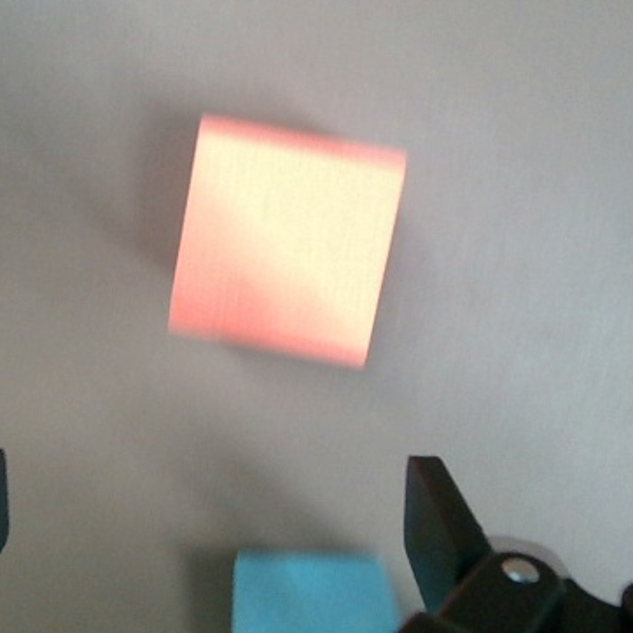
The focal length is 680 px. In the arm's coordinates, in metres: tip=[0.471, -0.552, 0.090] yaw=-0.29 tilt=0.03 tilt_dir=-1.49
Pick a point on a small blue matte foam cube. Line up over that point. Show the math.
Small blue matte foam cube: at (292, 597)
Where the gripper would land: (220, 365)
Offset right in the picture ≈ 0.025 m
Offset up in the picture ≈ -0.085 m
Picture right, in the arm's axes = (cos(yaw), sin(yaw)) = (cos(-0.29), sin(-0.29)) = (0.958, -0.286)
Picture up, in the arm's axes = (-sin(yaw), cos(yaw)) = (0.286, 0.958)
Move = offset right * picture right + offset up * picture up = 0.025 * (0.958, -0.286) + (-0.085) * (0.286, 0.958) = (0.000, -0.089) m
Goal = tip + move = (0.471, -0.552) + (0.000, -0.089) = (0.471, -0.641) m
Distance to move = sqrt(0.000^2 + (-0.089)^2) = 0.089 m
Lined up before the move (within 0.02 m)? 0.089 >= 0.02, so no
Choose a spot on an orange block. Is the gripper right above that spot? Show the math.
Orange block: at (289, 221)
Where the gripper would land: (220, 365)
Offset right in the picture ≈ 0.023 m
Offset up in the picture ≈ 0.062 m
Picture right, in the arm's axes = (cos(yaw), sin(yaw)) = (cos(-0.29), sin(-0.29)) = (0.958, -0.286)
Picture up, in the arm's axes = (-sin(yaw), cos(yaw)) = (0.286, 0.958)
Move = offset right * picture right + offset up * picture up = 0.023 * (0.958, -0.286) + 0.062 * (0.286, 0.958) = (0.040, 0.053) m
Goal = tip + move = (0.471, -0.552) + (0.040, 0.053) = (0.511, -0.499) m
Distance to move = sqrt(0.040^2 + 0.053^2) = 0.066 m
Lined up (within 0.02 m)? 0.066 >= 0.02, so no
